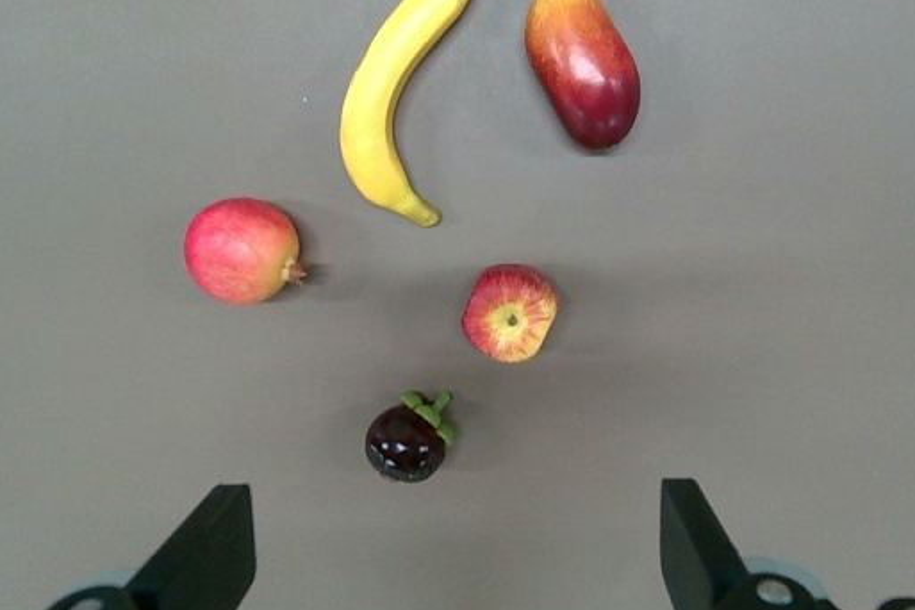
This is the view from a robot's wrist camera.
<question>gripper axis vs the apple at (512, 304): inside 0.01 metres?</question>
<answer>no</answer>
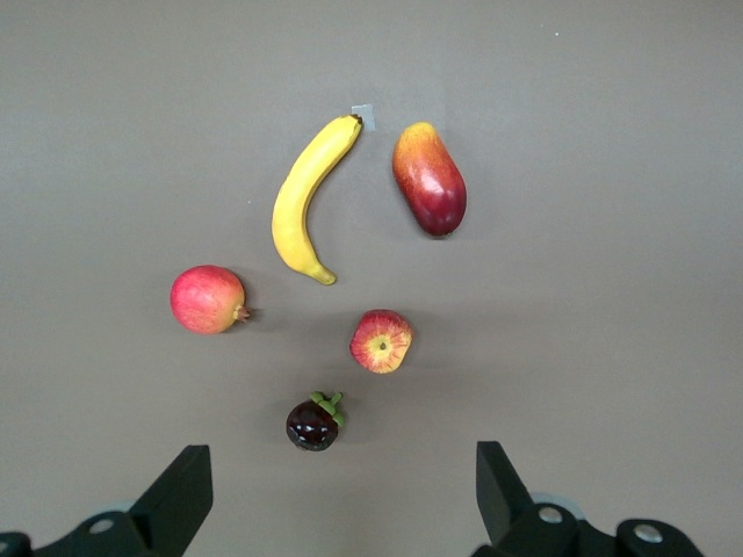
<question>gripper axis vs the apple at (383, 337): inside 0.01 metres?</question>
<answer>no</answer>
